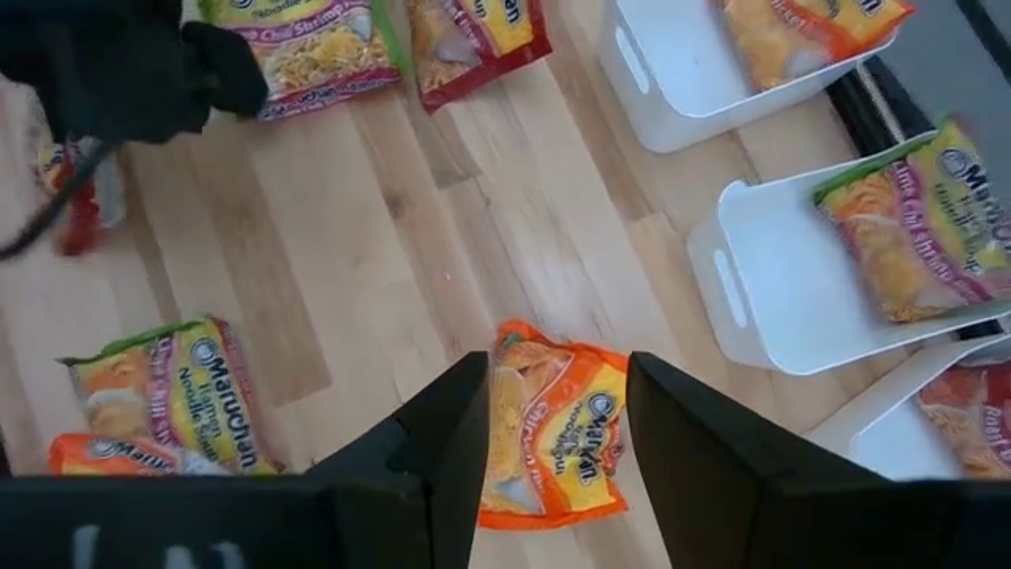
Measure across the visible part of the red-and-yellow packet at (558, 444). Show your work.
Real size ≈ 12.8 cm
Opposite edges: (551, 527), (567, 343)
Size in pixels = sqrt((567 - 551)^2 + (527 - 343)^2) = 185 px
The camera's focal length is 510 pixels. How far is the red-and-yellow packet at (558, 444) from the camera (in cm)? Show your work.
Depth = focal length * real size / size in pixels = 510 * 12.8 / 185 = 35.3 cm
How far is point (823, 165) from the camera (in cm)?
44.7
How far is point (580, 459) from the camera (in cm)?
35.3
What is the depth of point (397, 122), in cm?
43.1
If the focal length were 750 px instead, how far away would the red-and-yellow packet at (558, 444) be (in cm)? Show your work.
Depth = focal length * real size / size in pixels = 750 * 12.8 / 185 = 51.9 cm
